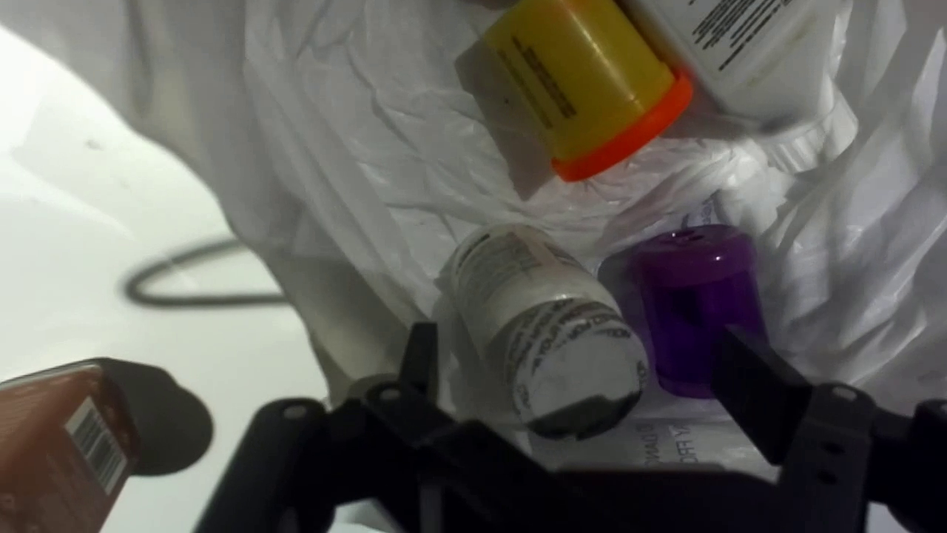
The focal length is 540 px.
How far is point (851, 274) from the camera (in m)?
0.204
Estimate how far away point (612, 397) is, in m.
0.153
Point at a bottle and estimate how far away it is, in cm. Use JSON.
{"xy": [560, 349], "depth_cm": 14.4}
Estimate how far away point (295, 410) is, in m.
0.107
